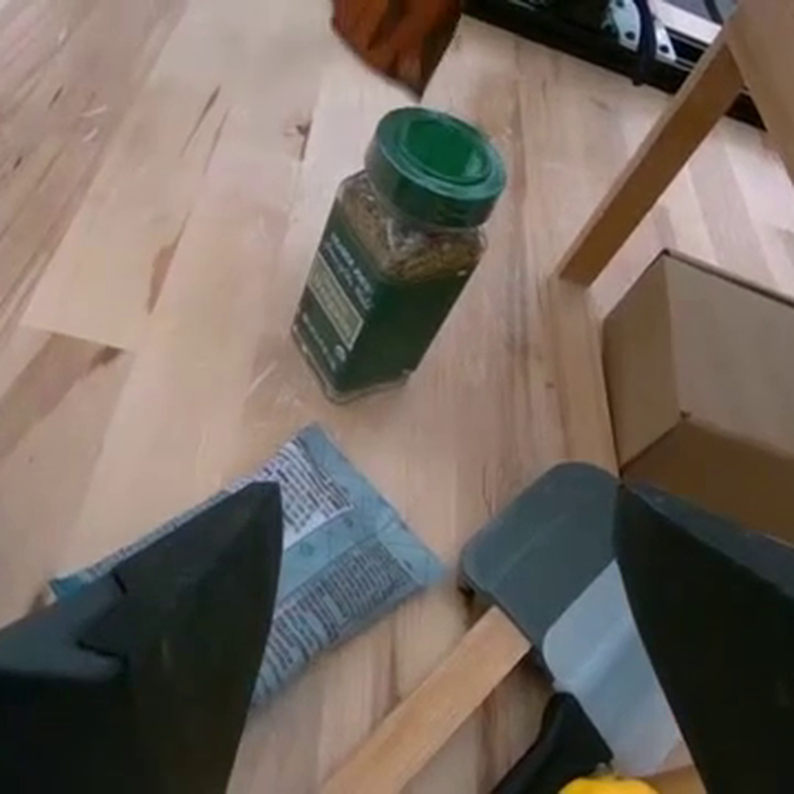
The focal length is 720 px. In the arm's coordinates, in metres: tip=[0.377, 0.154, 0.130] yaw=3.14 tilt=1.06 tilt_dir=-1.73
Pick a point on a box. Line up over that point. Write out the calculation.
Box: pixel (748, 433)
Going straight down, the gripper lands at: (292, 737)
Offset right in the image: about 0.163 m
Offset up in the image: about 0.111 m
Image right, in the arm's axes = (cos(yaw), sin(yaw)) = (cos(3.14), sin(3.14)) = (-1.000, 0.002)
Image up, in the arm's axes = (-sin(yaw), cos(yaw)) = (-0.002, -1.000)
Move = offset right * image right + offset up * image up = 0.163 * (-1.000, 0.002) + 0.111 * (-0.002, -1.000) = (-0.163, -0.111) m
New position = tip + move = (0.377, 0.154) + (-0.163, -0.111) = (0.214, 0.043) m
Length of the move = sqrt((-0.163)^2 + (-0.111)^2) = 0.197 m
Lined up already (within 0.02 m)? 0.197 >= 0.02, so no
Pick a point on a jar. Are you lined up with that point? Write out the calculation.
Jar: pixel (400, 250)
Going straight down, the gripper lands at: (292, 737)
Offset right in the image: about 0.010 m
Offset up in the image: about 0.128 m
Image right, in the arm's axes = (cos(yaw), sin(yaw)) = (cos(3.14), sin(3.14)) = (-1.000, 0.002)
Image up, in the arm's axes = (-sin(yaw), cos(yaw)) = (-0.002, -1.000)
Move = offset right * image right + offset up * image up = 0.010 * (-1.000, 0.002) + 0.128 * (-0.002, -1.000) = (-0.010, -0.128) m
New position = tip + move = (0.377, 0.154) + (-0.010, -0.128) = (0.367, 0.026) m
Length of the move = sqrt((-0.010)^2 + (-0.128)^2) = 0.128 m
Lined up (within 0.02 m)? 0.128 >= 0.02, so no
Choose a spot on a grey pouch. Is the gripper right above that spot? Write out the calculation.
Grey pouch: pixel (356, 561)
Going straight down, the gripper lands at: (292, 737)
Offset right in the image: about 0.014 m
Offset up in the image: about 0.051 m
Image right, in the arm's axes = (cos(yaw), sin(yaw)) = (cos(3.14), sin(3.14)) = (-1.000, 0.002)
Image up, in the arm's axes = (-sin(yaw), cos(yaw)) = (-0.002, -1.000)
Move = offset right * image right + offset up * image up = 0.014 * (-1.000, 0.002) + 0.051 * (-0.002, -1.000) = (-0.014, -0.051) m
New position = tip + move = (0.377, 0.154) + (-0.014, -0.051) = (0.363, 0.103) m
Length of the move = sqrt((-0.014)^2 + (-0.051)^2) = 0.053 m
Lined up (within 0.02 m)? 0.053 >= 0.02, so no
